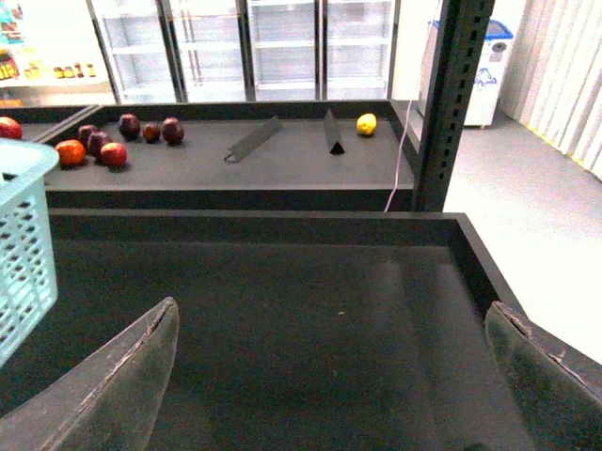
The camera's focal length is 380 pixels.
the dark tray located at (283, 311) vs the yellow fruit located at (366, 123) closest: The dark tray
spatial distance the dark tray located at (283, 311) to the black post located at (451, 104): 47.0 cm
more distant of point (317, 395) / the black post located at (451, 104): The black post located at (451, 104)
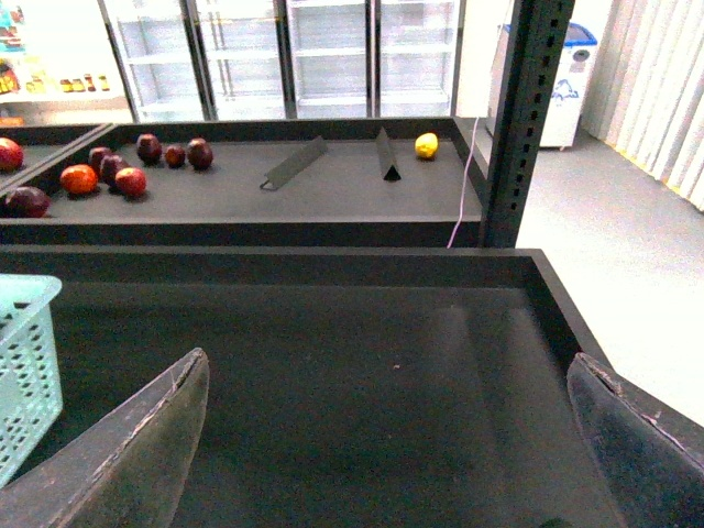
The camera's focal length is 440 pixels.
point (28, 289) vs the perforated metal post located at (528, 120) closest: Point (28, 289)
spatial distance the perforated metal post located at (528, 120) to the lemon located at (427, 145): 67.5 cm
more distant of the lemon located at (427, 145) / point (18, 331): The lemon located at (427, 145)
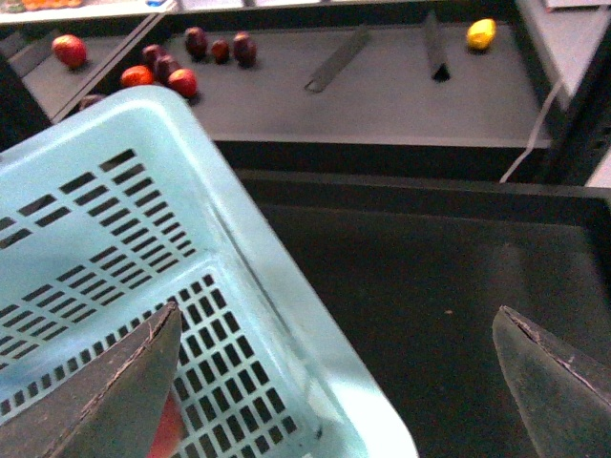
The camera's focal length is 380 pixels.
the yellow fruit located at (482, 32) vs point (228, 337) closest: Point (228, 337)
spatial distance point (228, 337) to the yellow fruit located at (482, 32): 107.3 cm
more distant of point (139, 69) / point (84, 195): Point (139, 69)
